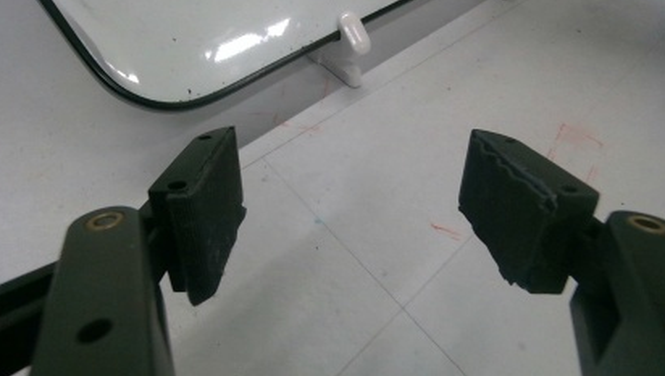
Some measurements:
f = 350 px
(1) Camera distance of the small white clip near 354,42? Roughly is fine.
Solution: Looking through the camera, the small white clip near 354,42 is about 18 centimetres away.
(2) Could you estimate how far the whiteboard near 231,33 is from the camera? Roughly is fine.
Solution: The distance from the camera to the whiteboard near 231,33 is 15 centimetres.
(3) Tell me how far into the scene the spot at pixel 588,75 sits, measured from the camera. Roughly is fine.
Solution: The distance between the lens and the spot at pixel 588,75 is 23 centimetres.
